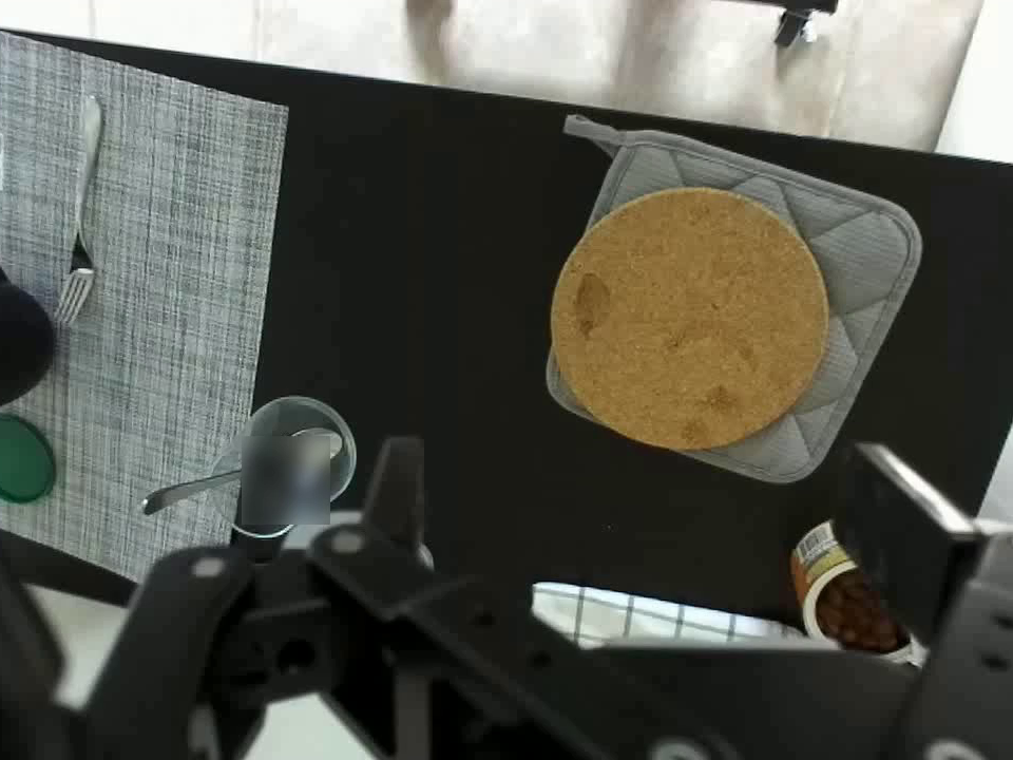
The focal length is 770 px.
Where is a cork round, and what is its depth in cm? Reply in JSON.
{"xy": [688, 309], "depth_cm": 51.8}
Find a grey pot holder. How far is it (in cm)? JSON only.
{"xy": [861, 235], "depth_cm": 48.8}
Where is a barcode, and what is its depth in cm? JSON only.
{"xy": [815, 536], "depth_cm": 54.9}
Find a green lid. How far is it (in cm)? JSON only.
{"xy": [13, 466], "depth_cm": 70.4}
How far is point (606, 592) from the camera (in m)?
0.617
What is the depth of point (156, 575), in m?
0.104
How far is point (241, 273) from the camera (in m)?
0.604
